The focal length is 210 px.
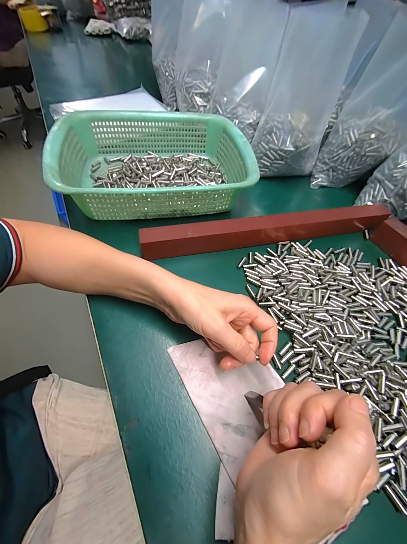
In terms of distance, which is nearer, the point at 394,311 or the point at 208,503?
the point at 208,503

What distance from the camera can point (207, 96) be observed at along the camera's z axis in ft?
1.663

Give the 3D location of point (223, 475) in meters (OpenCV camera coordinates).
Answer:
(0.017, 0.176, 0.178)

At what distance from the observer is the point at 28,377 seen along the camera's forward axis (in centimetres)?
36.2

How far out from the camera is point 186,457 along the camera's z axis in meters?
0.184

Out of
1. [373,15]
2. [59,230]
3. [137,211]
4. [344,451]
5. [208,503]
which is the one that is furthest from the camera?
[373,15]

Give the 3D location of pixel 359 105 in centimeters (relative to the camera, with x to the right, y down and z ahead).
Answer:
(26.8, -28.5, 38.1)

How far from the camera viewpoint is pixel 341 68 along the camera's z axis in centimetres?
36.7

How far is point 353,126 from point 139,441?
0.557 metres

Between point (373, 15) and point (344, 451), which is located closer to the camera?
point (344, 451)

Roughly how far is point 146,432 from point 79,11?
1709mm

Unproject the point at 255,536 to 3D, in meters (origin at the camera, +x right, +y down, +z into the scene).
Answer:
(0.028, 0.143, 0.110)

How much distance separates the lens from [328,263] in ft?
1.063

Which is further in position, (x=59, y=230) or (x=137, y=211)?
(x=137, y=211)

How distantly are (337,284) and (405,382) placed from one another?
12.9cm

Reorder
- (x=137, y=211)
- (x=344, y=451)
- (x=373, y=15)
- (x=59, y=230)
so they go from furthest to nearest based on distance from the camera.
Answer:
(x=373, y=15) > (x=137, y=211) > (x=59, y=230) > (x=344, y=451)

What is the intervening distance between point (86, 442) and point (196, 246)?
32.0 cm

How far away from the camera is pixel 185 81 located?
0.504 metres

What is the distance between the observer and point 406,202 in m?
0.352

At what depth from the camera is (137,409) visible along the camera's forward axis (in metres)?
0.203

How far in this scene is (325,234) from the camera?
0.359m

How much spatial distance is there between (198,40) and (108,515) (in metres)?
0.804

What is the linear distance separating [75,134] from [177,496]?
50.4 cm
